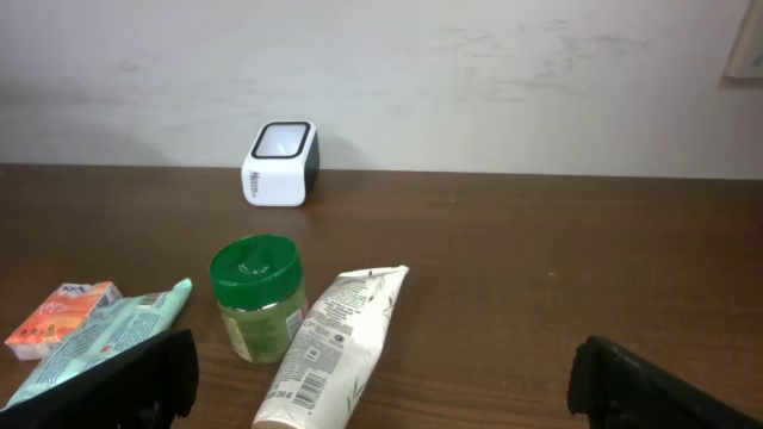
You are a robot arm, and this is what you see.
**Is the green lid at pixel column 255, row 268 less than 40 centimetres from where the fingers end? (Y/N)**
Y.

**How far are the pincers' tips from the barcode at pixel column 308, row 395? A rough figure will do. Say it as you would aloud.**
Sixteen centimetres.

